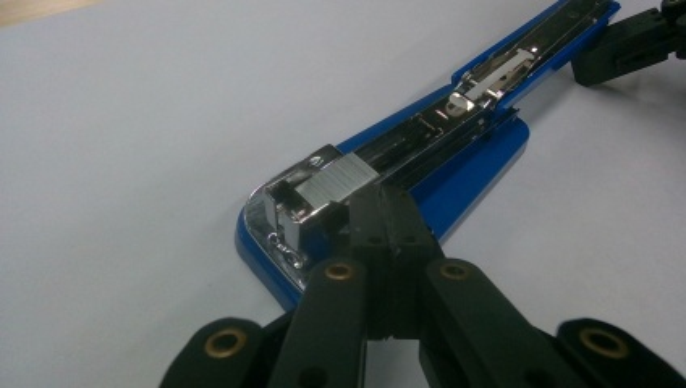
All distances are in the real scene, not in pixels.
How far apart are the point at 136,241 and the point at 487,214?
134mm

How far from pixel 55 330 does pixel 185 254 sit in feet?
0.135

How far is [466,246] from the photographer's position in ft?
0.437

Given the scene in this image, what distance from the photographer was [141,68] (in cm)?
18.0

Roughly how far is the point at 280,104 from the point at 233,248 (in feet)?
0.261

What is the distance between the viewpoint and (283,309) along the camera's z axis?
11.3 cm

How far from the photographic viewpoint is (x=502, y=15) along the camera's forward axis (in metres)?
0.246

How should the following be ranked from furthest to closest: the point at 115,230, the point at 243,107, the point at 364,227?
1. the point at 243,107
2. the point at 115,230
3. the point at 364,227

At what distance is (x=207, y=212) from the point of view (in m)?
0.133

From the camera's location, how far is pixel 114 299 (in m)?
0.111

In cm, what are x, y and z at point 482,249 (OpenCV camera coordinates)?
(5.3, 2.1, 13.3)

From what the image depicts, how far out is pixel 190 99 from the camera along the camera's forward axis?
169 mm

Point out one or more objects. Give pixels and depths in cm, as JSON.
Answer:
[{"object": "silver staple block", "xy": [335, 178], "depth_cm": 9.8}, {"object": "stapler", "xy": [473, 159], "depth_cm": 14.4}]

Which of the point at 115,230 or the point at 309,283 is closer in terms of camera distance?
the point at 309,283

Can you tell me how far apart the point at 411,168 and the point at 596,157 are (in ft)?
0.363

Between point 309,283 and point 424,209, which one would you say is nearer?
point 309,283

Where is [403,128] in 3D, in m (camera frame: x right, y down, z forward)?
(0.021, -0.023, 0.123)

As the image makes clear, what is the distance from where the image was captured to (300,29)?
214mm
